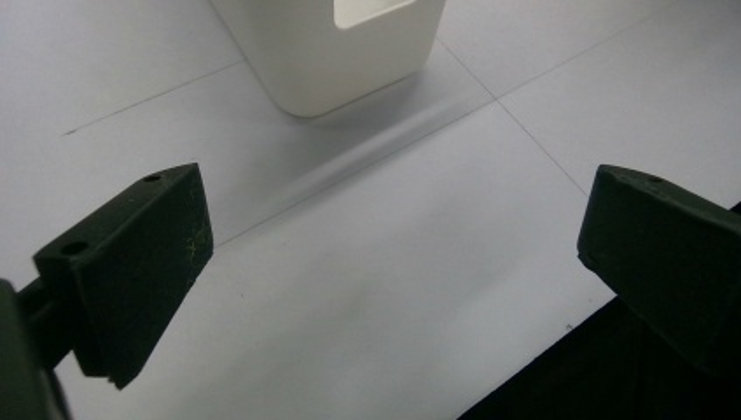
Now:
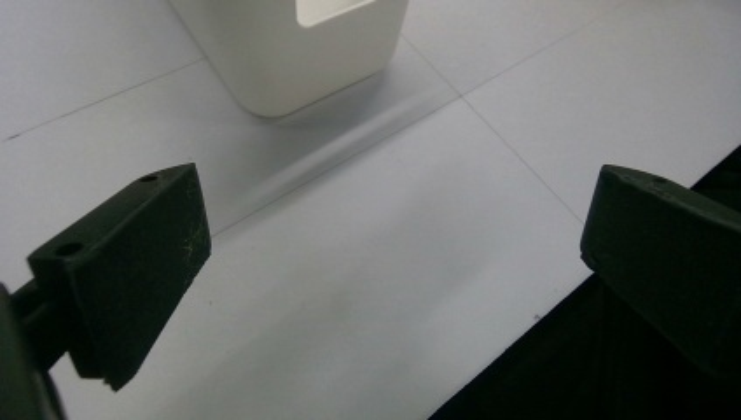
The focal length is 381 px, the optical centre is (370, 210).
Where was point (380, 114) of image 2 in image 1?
[412, 116]
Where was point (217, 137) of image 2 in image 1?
[254, 136]
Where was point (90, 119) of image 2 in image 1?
[137, 117]
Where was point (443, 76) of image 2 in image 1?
[477, 78]
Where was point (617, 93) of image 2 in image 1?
[663, 98]
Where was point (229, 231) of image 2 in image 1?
[261, 227]
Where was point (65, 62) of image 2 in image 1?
[118, 63]
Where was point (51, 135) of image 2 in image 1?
[103, 131]
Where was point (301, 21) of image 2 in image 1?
[338, 23]
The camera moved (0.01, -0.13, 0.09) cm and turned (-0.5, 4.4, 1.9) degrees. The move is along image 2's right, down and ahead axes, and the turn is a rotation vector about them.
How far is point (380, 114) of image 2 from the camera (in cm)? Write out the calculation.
In image 1: (412, 116)
Lens distortion: small
Corrected for the turn = (412, 116) rotated by (0.5, -4.4, -1.9) degrees = (379, 112)
Parallax in y = 112 − 114 = -2 px, too small to triangulate
Estimated depth ≈ 19.6 cm
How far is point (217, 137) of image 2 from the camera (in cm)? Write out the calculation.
In image 1: (254, 136)
Lens distortion: small
Corrected for the turn = (254, 136) rotated by (0.5, -4.4, -1.9) degrees = (218, 135)
Parallax in y = 135 − 137 = -2 px, too small to triangulate
Estimated depth ≈ 18.1 cm
